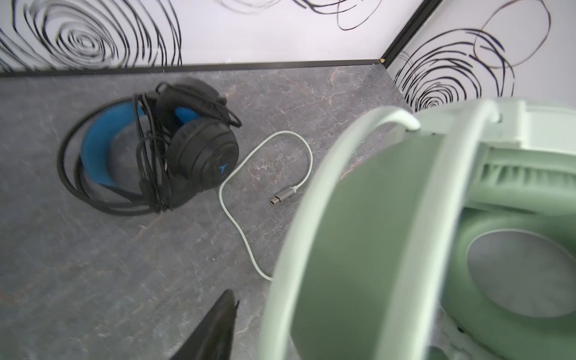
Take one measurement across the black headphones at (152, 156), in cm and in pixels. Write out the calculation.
True span ≈ 17.8 cm
Opposite edges: (129, 97), (173, 208)
Span in the image = sqrt((173 - 129)^2 + (208 - 97)^2) = 119 px
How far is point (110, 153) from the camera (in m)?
0.303
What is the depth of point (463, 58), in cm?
51.0
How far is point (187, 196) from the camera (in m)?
0.280
